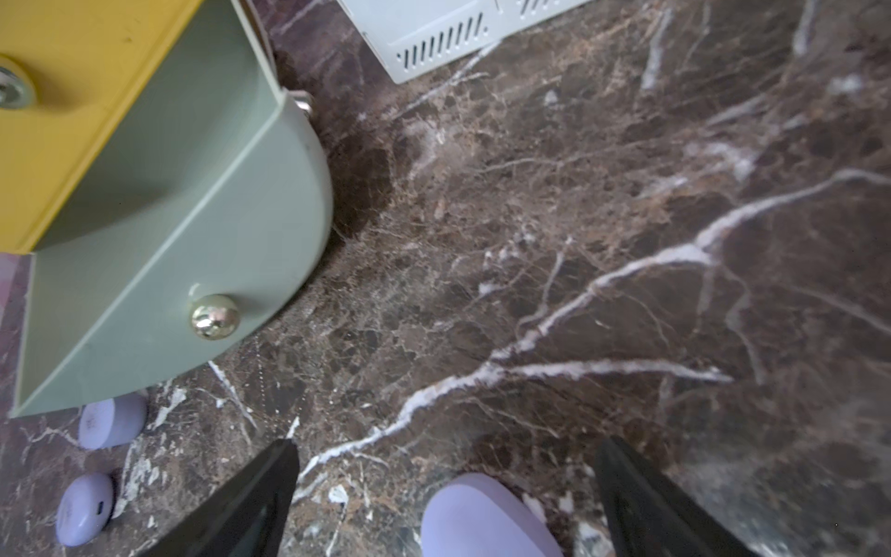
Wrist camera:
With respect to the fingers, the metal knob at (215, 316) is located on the left.
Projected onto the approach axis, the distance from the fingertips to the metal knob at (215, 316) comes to 0.075 m.
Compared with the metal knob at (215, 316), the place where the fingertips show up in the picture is lower.
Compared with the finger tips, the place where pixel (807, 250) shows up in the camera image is higher.
